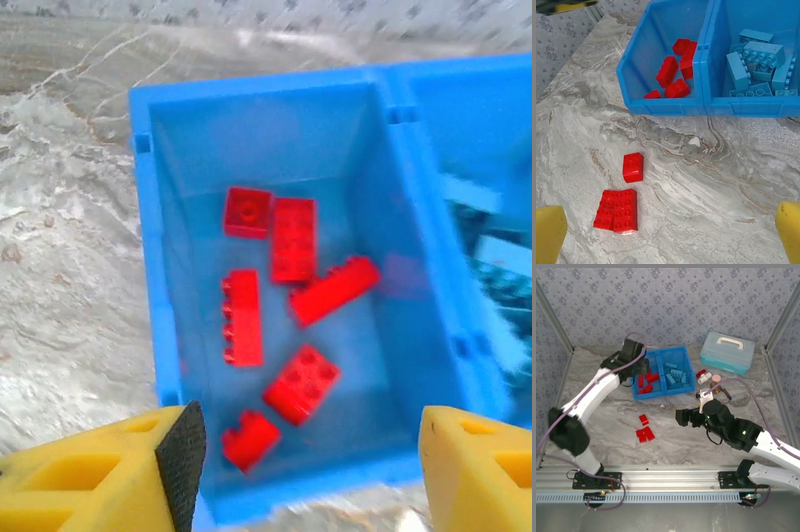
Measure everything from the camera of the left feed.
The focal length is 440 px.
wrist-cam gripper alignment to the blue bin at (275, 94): Left by 1.9 cm, up by 5.3 cm
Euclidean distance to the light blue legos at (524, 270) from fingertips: 24.4 cm
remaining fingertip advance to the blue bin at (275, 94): 20.1 cm
